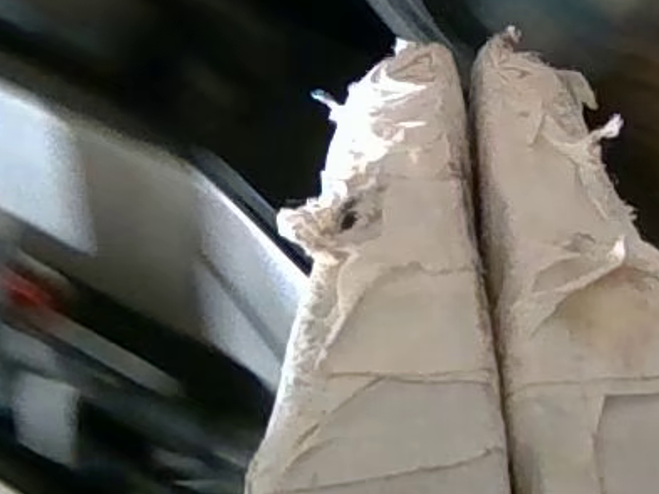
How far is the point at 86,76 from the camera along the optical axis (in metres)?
0.372

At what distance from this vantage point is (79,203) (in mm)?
392

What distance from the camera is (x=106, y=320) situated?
434 millimetres

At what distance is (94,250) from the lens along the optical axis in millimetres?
406

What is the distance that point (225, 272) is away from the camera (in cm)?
36.8

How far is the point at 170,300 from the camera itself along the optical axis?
398mm
